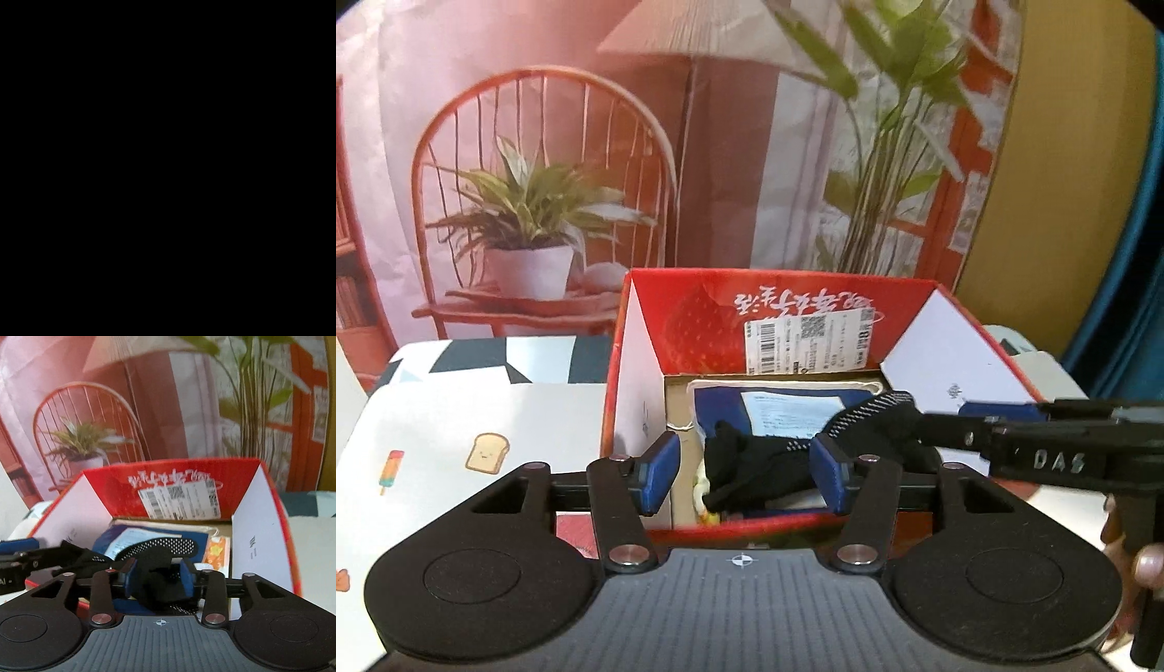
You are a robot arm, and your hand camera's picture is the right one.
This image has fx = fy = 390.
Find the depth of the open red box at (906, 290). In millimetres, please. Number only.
344
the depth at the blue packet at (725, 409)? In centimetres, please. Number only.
33.1
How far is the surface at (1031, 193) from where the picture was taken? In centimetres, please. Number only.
48.7
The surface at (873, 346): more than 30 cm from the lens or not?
Yes
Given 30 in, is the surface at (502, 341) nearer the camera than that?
Yes
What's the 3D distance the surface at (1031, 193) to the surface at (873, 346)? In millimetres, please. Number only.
463
